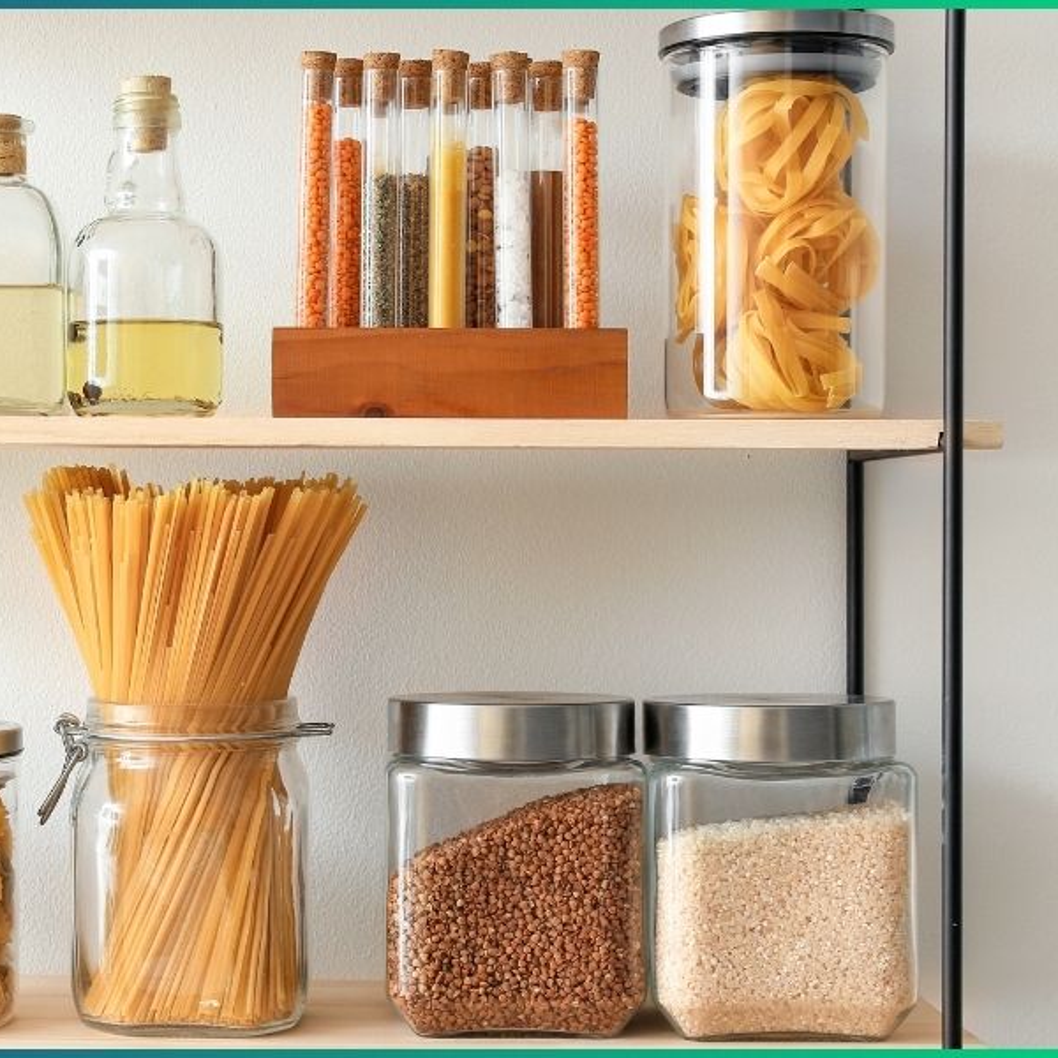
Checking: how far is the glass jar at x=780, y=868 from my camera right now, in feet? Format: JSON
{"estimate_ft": 3.9}
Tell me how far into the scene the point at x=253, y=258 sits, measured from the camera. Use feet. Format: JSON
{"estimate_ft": 4.5}
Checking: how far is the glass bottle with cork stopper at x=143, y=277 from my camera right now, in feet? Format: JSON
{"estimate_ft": 4.1}
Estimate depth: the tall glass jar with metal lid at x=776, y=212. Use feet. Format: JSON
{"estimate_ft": 4.0}
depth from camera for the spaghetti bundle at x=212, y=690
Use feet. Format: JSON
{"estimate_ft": 4.1}
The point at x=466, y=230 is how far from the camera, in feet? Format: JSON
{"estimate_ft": 4.1}
